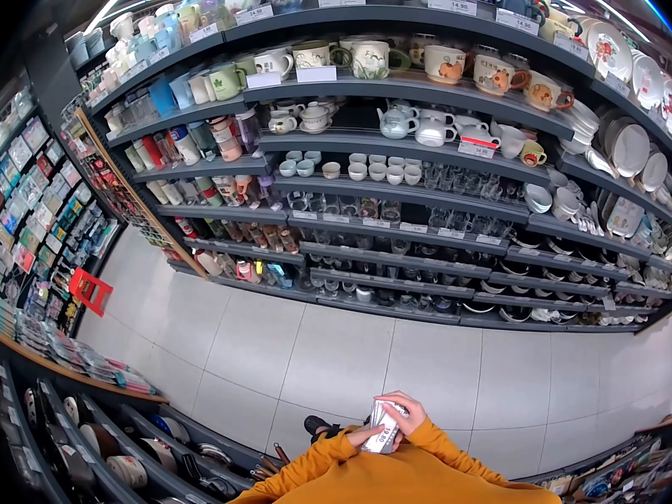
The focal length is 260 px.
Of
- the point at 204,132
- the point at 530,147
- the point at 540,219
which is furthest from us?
the point at 204,132

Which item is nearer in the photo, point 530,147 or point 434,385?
point 530,147

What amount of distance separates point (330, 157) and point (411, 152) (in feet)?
0.91

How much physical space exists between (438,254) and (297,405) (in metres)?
1.17

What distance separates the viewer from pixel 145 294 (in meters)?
1.94

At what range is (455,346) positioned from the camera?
1.42 meters

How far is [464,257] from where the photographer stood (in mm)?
1032

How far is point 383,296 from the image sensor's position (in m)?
1.41

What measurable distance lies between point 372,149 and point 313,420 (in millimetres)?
1424

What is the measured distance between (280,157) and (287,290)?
102.2 centimetres

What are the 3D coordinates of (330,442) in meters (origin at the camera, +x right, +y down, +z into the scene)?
(-0.014, 0.365, 0.397)

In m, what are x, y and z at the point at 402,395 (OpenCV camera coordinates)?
(0.126, 0.277, 0.430)

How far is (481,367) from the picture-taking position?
4.318 feet

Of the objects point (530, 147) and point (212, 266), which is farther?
point (212, 266)

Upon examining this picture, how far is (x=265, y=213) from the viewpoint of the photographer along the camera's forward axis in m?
1.07

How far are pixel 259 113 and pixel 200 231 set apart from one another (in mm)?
850

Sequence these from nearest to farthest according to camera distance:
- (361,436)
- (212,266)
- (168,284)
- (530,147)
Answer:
(361,436) < (530,147) < (212,266) < (168,284)

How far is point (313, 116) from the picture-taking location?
65.0cm

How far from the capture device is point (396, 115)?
1.946 ft

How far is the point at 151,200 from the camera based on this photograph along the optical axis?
1.17m

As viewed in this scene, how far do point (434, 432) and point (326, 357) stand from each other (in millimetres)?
1198

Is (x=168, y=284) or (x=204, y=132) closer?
(x=204, y=132)

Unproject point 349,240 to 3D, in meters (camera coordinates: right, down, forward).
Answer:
(0.060, -0.054, 1.155)
